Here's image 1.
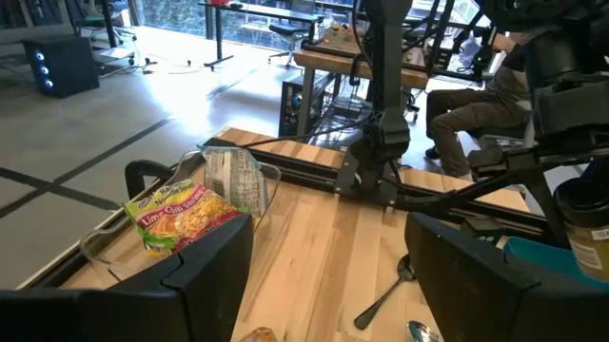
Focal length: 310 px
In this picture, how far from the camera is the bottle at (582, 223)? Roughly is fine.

approximately 0.3m

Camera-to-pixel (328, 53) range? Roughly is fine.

approximately 1.9m

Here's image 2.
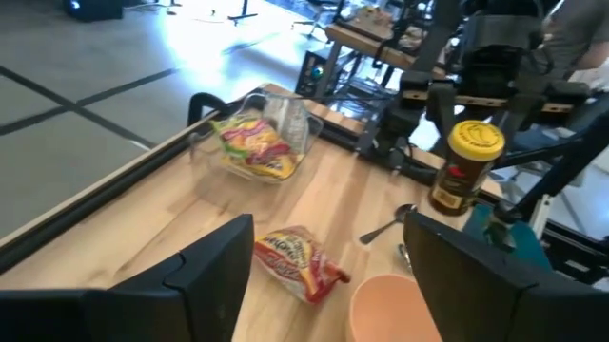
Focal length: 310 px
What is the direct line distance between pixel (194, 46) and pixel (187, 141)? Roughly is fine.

approximately 3.1m

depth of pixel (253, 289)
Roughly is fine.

approximately 0.4m

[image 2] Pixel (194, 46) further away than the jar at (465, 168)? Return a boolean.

true

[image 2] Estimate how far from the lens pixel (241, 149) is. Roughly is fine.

approximately 0.5m

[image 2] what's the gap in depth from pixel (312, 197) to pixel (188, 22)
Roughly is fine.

approximately 3.2m

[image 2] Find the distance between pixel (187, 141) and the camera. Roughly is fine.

approximately 0.6m

